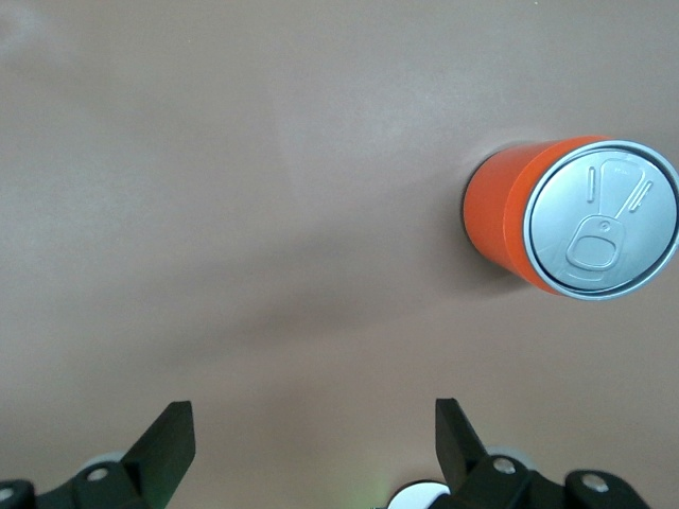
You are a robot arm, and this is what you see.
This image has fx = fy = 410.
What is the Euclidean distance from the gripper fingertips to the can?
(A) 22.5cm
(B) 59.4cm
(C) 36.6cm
C
